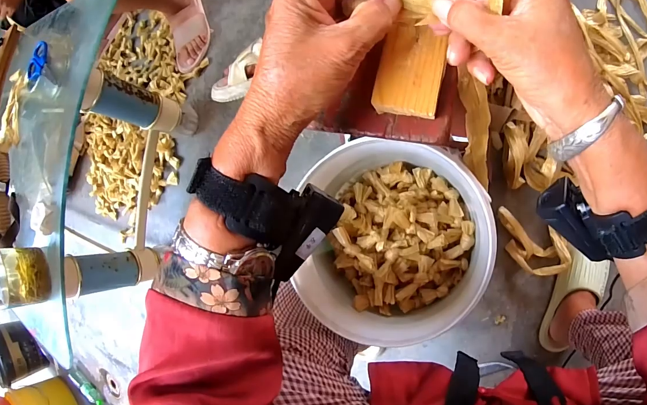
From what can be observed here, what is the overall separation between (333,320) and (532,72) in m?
0.39

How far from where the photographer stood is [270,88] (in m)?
0.19

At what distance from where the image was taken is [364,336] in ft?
1.42

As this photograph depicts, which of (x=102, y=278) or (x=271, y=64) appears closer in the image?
(x=271, y=64)

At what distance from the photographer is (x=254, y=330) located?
0.719 feet

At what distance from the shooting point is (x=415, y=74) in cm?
22.7

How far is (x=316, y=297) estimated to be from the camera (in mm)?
476

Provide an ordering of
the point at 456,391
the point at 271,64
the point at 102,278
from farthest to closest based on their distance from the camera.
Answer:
the point at 102,278
the point at 456,391
the point at 271,64

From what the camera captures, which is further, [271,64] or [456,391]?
[456,391]

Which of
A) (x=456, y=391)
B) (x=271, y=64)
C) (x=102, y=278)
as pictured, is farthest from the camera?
(x=102, y=278)

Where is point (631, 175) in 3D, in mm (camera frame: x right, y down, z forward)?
(161, -15, 136)

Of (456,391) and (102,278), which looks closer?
(456,391)

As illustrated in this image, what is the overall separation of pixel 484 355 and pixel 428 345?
11.4cm

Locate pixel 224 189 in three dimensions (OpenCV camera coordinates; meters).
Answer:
(-0.057, -0.007, 0.199)

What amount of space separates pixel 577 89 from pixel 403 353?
632 millimetres

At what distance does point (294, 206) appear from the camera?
9.38 inches

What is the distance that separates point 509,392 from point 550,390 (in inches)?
1.81

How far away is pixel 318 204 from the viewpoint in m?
0.24

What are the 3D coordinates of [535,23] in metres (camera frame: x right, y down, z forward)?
(0.105, -0.096, 0.145)

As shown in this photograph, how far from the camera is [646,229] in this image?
13.9cm

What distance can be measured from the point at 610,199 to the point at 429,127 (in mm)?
134

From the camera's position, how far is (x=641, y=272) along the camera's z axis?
0.492ft

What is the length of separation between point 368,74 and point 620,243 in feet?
0.70
